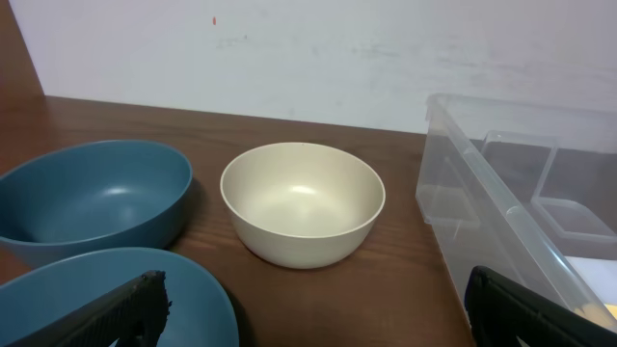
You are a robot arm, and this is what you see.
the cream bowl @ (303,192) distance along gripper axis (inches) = 10.6
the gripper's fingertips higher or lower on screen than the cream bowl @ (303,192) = lower
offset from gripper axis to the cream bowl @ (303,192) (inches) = 0.4 to the left, then 4.7 down
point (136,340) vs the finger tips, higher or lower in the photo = lower
